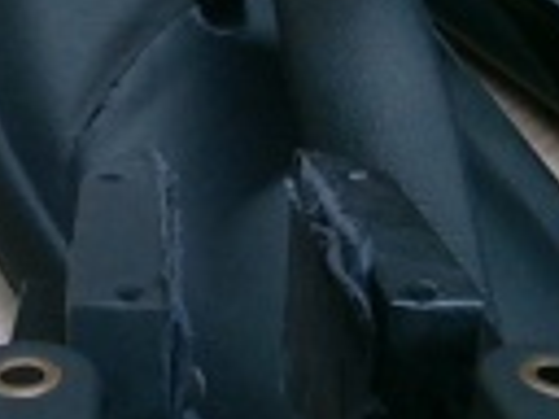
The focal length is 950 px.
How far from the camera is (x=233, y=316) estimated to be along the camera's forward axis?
17.7cm

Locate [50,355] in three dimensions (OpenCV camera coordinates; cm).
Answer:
(-1.8, 1.2, 7.4)

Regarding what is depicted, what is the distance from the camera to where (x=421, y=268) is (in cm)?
8.6

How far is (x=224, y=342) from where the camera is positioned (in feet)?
0.567

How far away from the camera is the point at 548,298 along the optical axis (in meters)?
0.198

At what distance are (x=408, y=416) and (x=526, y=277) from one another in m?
0.120

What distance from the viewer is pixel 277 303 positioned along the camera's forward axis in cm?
18.2

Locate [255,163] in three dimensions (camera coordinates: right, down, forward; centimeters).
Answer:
(-0.6, -0.9, 19.4)

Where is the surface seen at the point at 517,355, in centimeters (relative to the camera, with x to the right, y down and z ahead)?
(1.9, 1.2, 8.0)

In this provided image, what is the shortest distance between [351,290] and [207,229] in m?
0.098

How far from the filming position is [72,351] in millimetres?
75

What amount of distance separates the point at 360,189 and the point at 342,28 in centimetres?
6.6

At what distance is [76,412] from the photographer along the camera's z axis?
68mm

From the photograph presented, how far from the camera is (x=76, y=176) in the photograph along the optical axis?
0.570 feet

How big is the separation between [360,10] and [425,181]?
3.3cm

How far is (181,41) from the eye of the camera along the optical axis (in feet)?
0.652
